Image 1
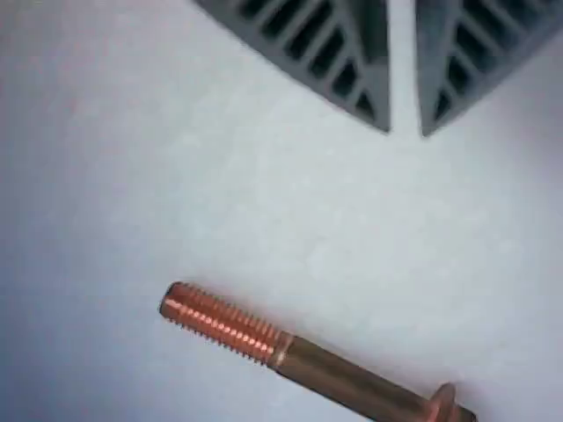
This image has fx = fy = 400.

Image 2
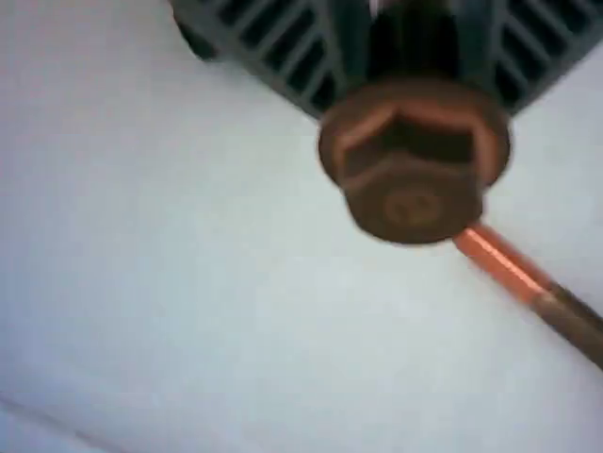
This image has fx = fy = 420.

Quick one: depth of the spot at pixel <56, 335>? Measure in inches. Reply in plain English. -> The camera sees the spot at pixel <56, 335> at a depth of 9.4 inches.
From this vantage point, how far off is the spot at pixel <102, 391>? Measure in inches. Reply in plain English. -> The spot at pixel <102, 391> lies at roughly 9.7 inches from the camera.
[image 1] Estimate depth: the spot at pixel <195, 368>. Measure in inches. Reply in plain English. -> The camera sees the spot at pixel <195, 368> at a depth of 6.3 inches.
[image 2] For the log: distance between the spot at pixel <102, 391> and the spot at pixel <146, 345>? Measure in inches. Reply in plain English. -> The spot at pixel <102, 391> and the spot at pixel <146, 345> are 1.4 inches apart.
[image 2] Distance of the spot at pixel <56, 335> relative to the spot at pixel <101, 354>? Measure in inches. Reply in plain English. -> In the real scene, the spot at pixel <101, 354> and the spot at pixel <56, 335> are separated by 1.1 inches, point to point.
